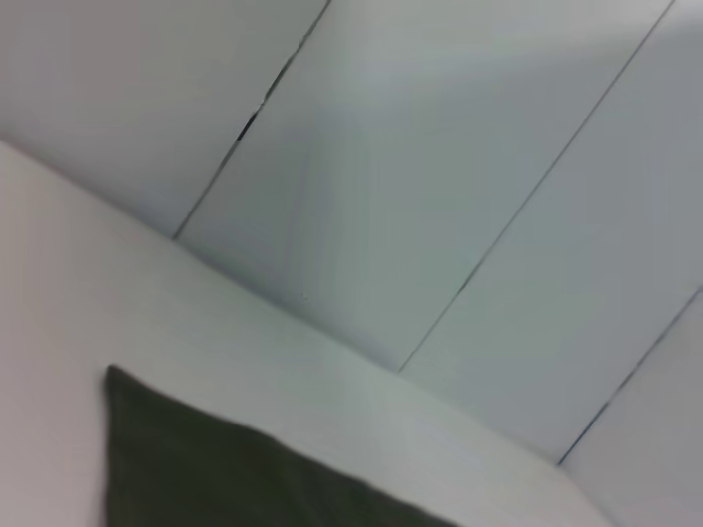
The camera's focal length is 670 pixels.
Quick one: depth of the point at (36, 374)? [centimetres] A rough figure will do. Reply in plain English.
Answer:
Depth: 42 centimeters.
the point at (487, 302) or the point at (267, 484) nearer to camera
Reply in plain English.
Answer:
The nearer one is the point at (267, 484).
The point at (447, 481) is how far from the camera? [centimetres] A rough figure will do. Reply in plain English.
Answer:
About 73 centimeters from the camera.
